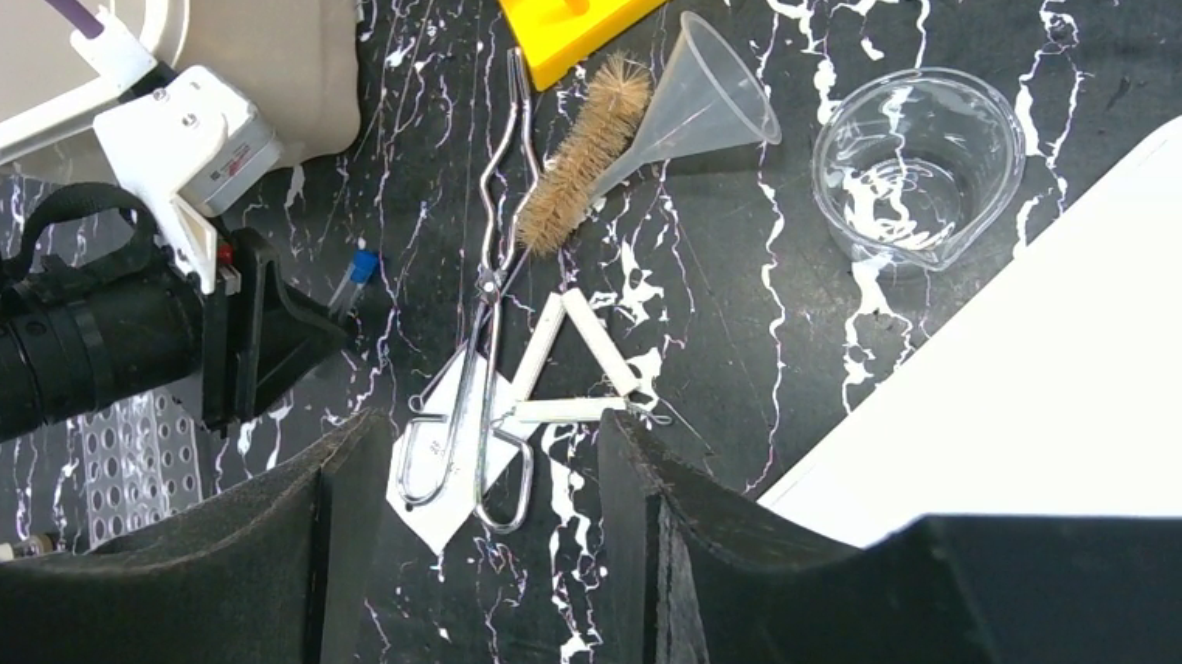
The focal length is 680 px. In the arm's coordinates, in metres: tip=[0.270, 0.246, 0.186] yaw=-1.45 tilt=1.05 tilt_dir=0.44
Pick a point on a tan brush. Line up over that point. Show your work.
Tan brush: pixel (618, 101)
Where the gripper would land: (691, 416)
Gap right in the picture ≈ -0.020 m
Gap up in the picture ≈ 0.137 m
Picture right, in the arm's axes = (cos(yaw), sin(yaw)) = (cos(-1.45), sin(-1.45)) = (0.121, -0.993)
Picture up, in the arm's axes = (-sin(yaw), cos(yaw)) = (0.993, 0.121)
Move = gap right × picture right + gap up × picture up = -0.020 × (0.121, -0.993) + 0.137 × (0.993, 0.121) = (0.134, 0.036) m
Goal = tip + move = (0.270, 0.246) + (0.134, 0.036) = (0.404, 0.282) m
Distance to move = √(0.134² + 0.036²) = 0.139 m
Lined up to begin with (within 0.02 m)? 0.139 ≥ 0.02, so no
